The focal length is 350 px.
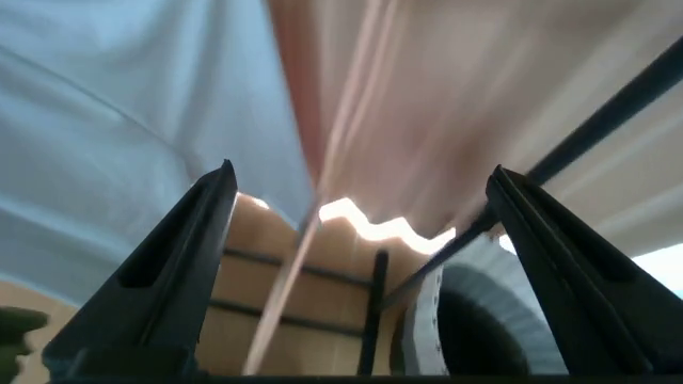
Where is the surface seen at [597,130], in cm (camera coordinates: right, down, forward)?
(19.3, -4.7, 25.8)

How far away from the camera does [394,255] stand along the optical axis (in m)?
1.11

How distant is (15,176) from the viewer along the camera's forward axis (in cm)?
30.1

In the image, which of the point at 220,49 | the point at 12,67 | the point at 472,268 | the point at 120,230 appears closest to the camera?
the point at 12,67

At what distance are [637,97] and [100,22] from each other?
386 millimetres

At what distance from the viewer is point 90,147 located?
0.34 metres

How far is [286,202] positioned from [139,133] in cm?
38.3

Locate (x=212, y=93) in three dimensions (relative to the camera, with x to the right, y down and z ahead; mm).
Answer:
(-144, -111, 382)

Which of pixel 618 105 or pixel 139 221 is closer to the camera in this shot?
pixel 618 105

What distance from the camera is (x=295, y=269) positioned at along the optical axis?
105.2 cm

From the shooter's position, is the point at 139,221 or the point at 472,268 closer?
the point at 139,221

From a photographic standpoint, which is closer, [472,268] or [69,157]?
[69,157]

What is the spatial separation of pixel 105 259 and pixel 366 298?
739mm

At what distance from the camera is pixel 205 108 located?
1.295ft

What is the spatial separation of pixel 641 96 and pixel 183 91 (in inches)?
15.24

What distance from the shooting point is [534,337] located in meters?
0.81

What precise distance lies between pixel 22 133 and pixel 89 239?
0.674ft

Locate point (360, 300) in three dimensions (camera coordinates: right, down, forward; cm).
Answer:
(5.6, 32.7, 104.8)

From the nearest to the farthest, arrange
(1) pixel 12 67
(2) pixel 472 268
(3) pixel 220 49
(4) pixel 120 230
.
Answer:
(1) pixel 12 67 → (3) pixel 220 49 → (4) pixel 120 230 → (2) pixel 472 268

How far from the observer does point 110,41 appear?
0.882 ft

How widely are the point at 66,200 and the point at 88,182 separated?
0.095ft

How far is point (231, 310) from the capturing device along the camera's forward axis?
3.207 ft

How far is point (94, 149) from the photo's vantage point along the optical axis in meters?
0.34
